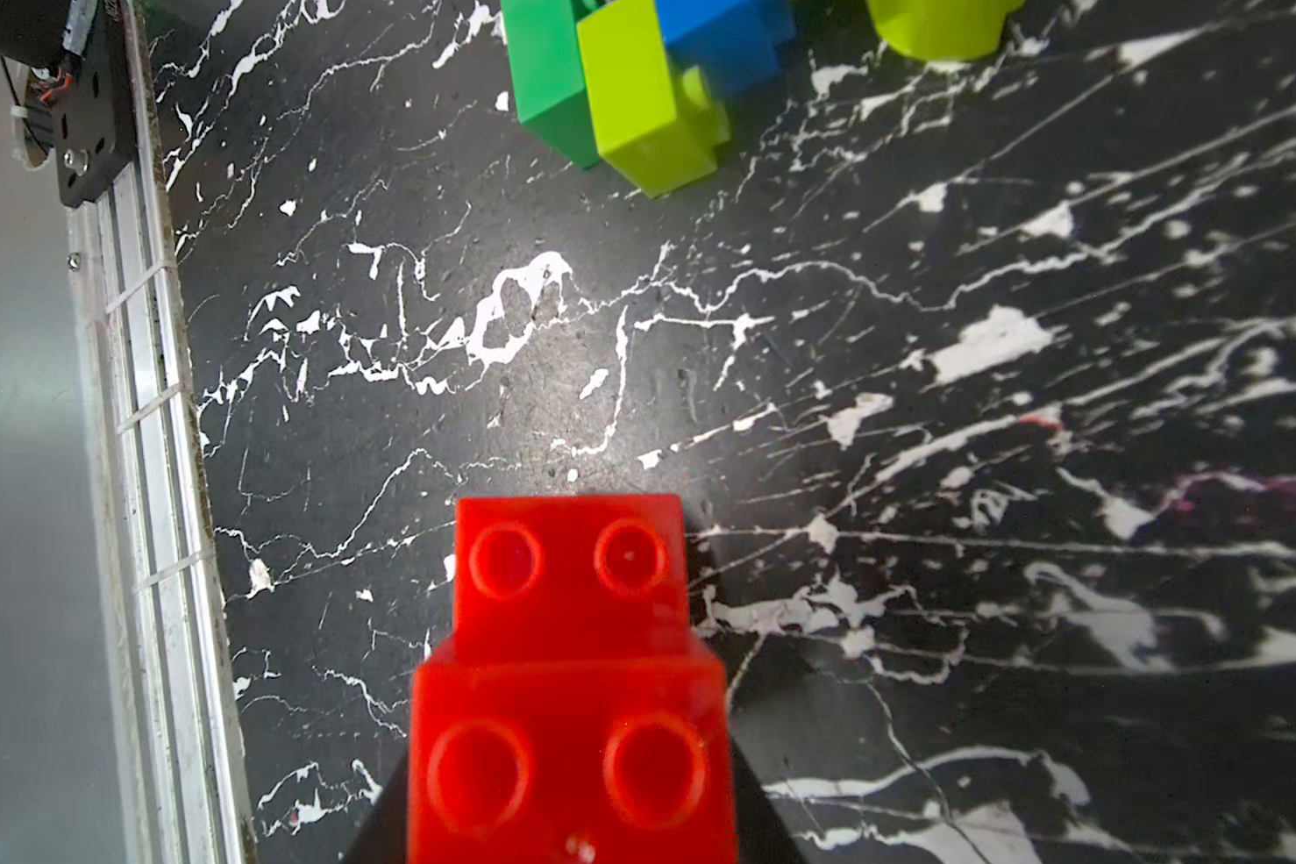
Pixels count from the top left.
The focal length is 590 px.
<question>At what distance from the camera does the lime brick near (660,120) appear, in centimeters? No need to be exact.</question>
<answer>Close to 13 cm.</answer>
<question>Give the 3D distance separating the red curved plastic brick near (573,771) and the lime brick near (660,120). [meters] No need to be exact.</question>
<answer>Somewhere around 0.11 m.</answer>
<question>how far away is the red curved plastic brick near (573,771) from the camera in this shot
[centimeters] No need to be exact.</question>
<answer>It's about 5 cm away.</answer>
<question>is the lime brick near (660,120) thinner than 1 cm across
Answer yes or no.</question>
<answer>no</answer>
